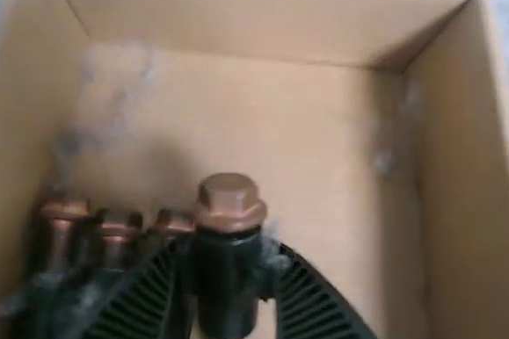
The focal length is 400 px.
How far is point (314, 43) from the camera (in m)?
0.174
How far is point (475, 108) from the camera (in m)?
0.138
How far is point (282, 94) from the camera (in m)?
0.179
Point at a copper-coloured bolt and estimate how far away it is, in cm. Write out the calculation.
Pixel: (229, 206)
Edges: (197, 202), (264, 202)
Apparent size = 264 - 197 = 67 px
Physical size: about 1.8 cm
Distance = focal length * physical size / apparent size = 400 * 1.8 / 67 = 10.7 cm
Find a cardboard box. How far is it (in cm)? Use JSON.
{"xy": [284, 77], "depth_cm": 18.2}
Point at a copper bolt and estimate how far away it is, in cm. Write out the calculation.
Pixel: (119, 227)
Edges: (120, 211), (120, 269)
Apparent size = 269 - 211 = 58 px
Physical size: about 2.1 cm
Distance = focal length * physical size / apparent size = 400 * 2.1 / 58 = 14.5 cm
